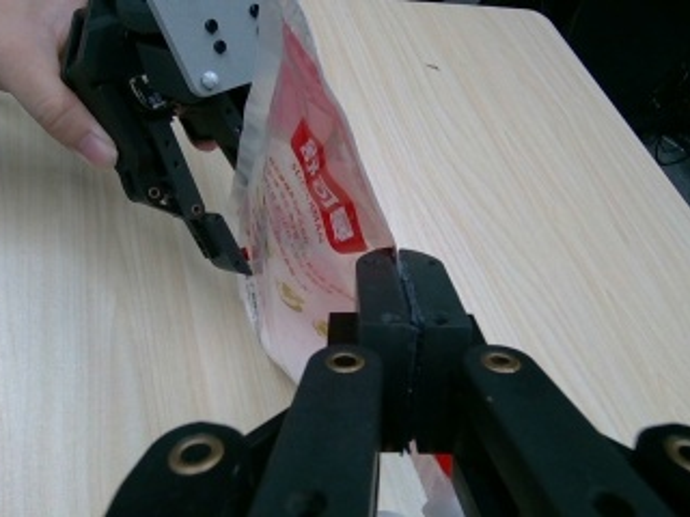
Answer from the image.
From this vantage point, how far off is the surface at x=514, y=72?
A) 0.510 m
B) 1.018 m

A

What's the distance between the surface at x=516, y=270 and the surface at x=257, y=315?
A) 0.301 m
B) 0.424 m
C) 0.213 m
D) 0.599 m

C

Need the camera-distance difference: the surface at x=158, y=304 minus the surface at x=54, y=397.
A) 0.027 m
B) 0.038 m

B

